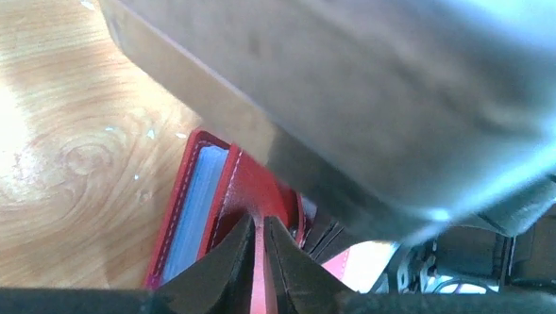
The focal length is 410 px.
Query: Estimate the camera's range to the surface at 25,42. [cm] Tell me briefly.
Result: The surface at 25,42 sits about 10.7 cm away.
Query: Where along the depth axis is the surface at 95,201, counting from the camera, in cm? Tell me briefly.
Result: The depth is 12.7 cm.
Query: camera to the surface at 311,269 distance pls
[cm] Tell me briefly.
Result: It's 9.3 cm away.
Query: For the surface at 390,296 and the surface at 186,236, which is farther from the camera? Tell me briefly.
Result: The surface at 186,236 is deeper.
